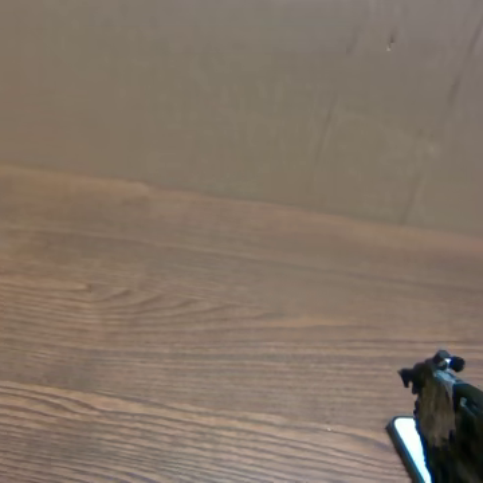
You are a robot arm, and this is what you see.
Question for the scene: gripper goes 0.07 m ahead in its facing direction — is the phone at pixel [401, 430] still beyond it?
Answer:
yes
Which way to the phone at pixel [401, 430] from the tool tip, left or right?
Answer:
right
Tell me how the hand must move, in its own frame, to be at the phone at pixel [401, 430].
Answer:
0.156 m to the right, 0.178 m down and 0.143 m forward
